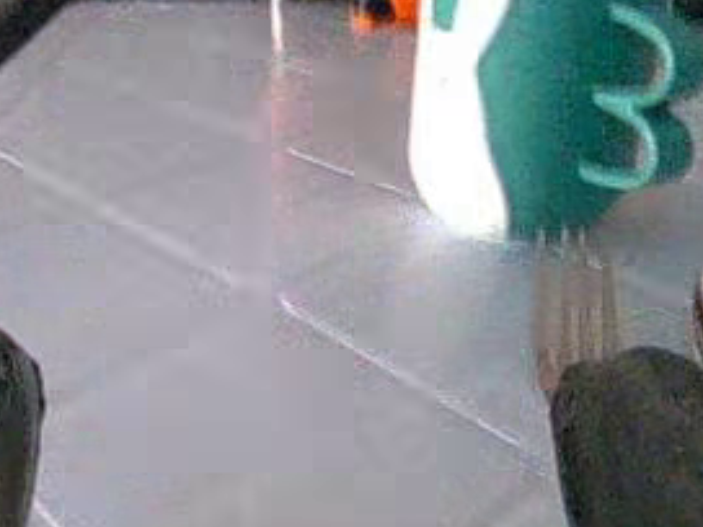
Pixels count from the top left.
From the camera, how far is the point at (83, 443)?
0.246 meters

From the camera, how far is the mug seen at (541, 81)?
0.342 meters

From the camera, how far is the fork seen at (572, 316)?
0.327 meters

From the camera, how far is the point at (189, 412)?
0.263 meters

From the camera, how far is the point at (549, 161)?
0.353 meters

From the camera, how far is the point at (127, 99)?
0.541 meters

